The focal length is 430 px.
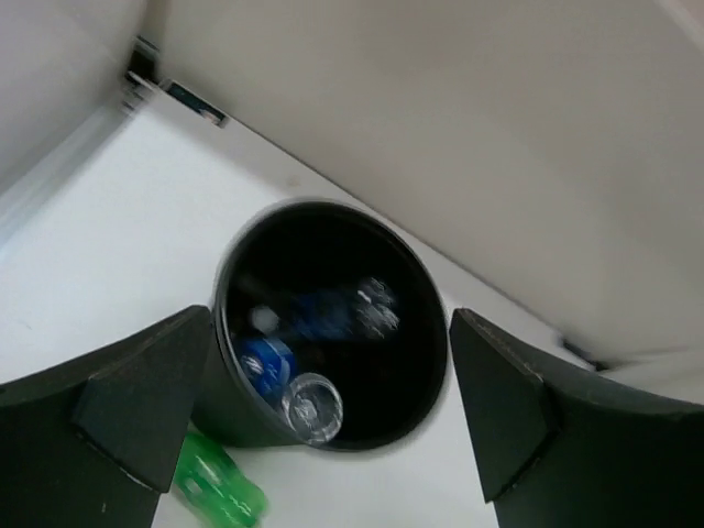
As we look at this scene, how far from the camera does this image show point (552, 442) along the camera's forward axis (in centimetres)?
7.5

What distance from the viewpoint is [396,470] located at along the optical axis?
643mm

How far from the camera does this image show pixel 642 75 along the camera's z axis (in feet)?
1.702

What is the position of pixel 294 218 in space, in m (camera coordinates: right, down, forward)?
(-0.047, -0.047, 0.407)

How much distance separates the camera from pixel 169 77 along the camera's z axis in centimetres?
73.5

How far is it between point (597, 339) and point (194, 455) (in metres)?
0.915

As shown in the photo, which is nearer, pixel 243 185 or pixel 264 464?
pixel 264 464

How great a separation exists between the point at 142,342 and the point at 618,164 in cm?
70.5

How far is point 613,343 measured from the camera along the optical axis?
3.225 ft

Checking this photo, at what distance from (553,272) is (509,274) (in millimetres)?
84

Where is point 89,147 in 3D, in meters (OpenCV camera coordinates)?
(-0.372, -0.176, 0.625)

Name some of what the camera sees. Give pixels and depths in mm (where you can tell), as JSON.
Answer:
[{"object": "bin", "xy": [237, 413], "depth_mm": 360}, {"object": "clear bottles", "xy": [312, 405]}, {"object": "green bottle", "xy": [215, 490], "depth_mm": 460}]

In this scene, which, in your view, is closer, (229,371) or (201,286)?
(229,371)

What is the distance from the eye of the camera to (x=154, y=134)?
0.672 m

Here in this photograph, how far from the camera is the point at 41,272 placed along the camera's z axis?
51.2 centimetres

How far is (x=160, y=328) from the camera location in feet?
0.393

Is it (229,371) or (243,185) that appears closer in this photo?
(229,371)

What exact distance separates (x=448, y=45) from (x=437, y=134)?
142mm
